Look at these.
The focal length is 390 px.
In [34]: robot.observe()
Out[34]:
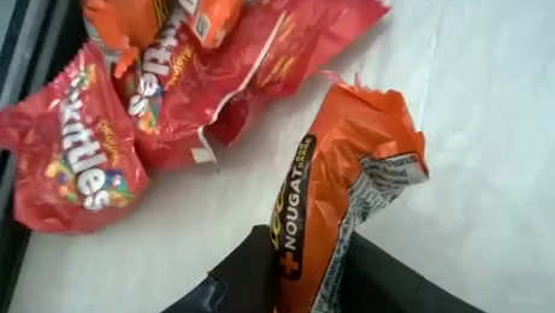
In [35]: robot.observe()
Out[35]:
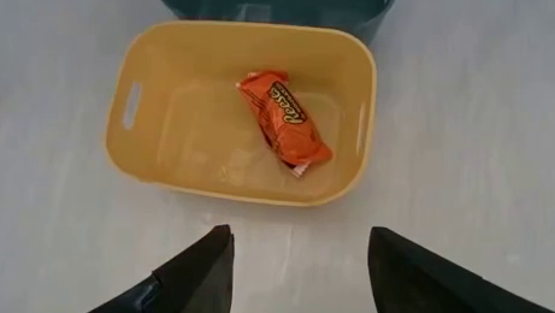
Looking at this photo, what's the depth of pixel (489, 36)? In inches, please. around 11.5 inches
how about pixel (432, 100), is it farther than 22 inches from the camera no
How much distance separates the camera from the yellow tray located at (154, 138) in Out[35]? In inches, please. around 10.7 inches
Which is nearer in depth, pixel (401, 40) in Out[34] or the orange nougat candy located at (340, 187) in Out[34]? the orange nougat candy located at (340, 187) in Out[34]
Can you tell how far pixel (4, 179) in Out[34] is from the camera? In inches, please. around 6.7 inches
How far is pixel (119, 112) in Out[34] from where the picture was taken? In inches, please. around 5.9 inches
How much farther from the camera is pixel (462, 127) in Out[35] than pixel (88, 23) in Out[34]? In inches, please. 5.4 inches
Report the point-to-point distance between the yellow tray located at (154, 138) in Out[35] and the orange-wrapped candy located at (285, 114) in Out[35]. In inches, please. around 3.7 inches
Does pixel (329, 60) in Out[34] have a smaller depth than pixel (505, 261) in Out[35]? yes
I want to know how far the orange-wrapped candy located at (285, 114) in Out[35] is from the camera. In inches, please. around 10.1 inches
